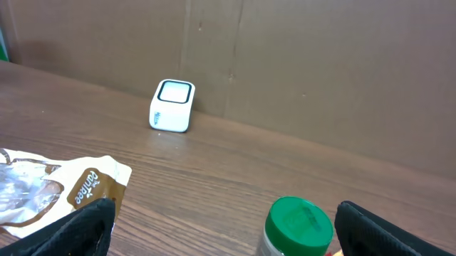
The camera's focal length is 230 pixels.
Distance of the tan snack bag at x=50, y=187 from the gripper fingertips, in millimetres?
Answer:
297 millimetres.
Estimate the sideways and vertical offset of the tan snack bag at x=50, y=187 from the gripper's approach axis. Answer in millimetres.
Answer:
Left by 223 millimetres and down by 118 millimetres.
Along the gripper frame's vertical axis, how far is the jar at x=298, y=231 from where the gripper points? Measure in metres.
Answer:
Down by 0.108 metres.
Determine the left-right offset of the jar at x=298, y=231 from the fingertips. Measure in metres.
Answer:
Right by 0.068 metres.
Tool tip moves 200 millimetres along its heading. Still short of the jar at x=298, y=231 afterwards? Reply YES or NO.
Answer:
NO.
